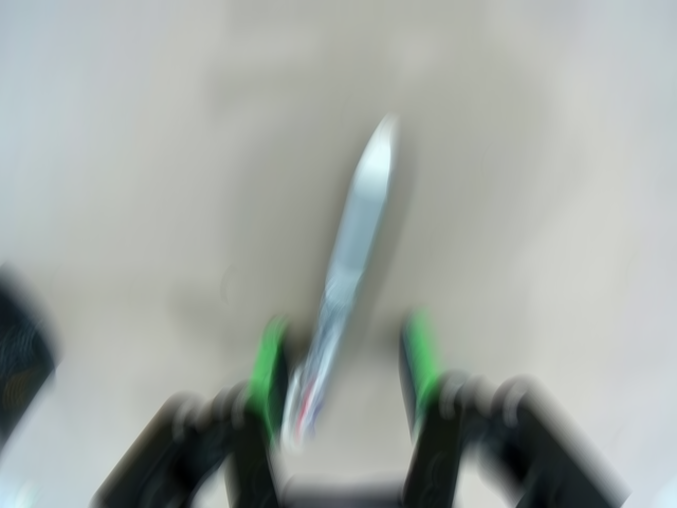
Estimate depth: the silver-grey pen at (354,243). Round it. 12 centimeters
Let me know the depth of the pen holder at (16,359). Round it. 13 centimeters
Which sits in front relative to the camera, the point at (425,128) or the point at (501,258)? the point at (425,128)
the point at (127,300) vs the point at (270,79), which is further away the point at (127,300)
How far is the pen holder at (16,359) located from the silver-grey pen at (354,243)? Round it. 17 centimeters
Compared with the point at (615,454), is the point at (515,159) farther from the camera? no
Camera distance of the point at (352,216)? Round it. 12 centimeters
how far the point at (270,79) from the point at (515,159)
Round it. 8 centimeters
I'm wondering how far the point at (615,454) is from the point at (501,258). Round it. 21 centimeters
